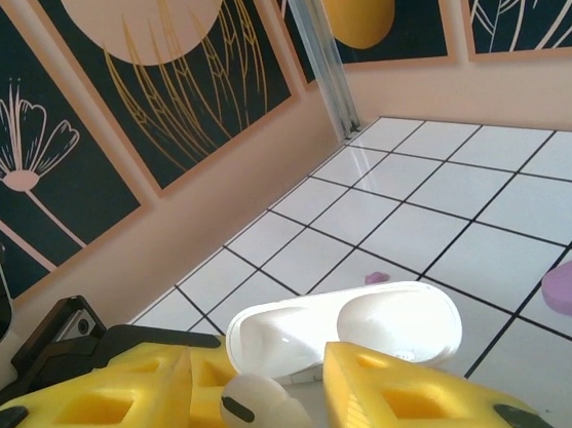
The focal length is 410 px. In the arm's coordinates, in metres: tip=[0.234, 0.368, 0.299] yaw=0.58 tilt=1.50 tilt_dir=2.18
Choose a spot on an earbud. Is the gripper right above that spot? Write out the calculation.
Earbud: pixel (273, 426)
Where the gripper would land: (269, 382)
Gap right in the image ~ 0.000 m
Gap up in the image ~ -0.009 m
Image right, in the arm's axes = (cos(yaw), sin(yaw)) = (cos(0.58), sin(0.58)) = (0.836, 0.548)
Image up, in the arm's axes = (-sin(yaw), cos(yaw)) = (-0.548, 0.836)
Move = gap right * image right + gap up * image up = 0.000 * (0.836, 0.548) + (-0.009) * (-0.548, 0.836) = (0.005, -0.008) m
Goal = tip + move = (0.234, 0.368) + (0.005, -0.008) = (0.239, 0.360) m
Distance to move = sqrt(0.005**2 + (-0.008)**2) = 0.009 m
Lined up (within 0.02 m)? 0.009 < 0.02, so yes
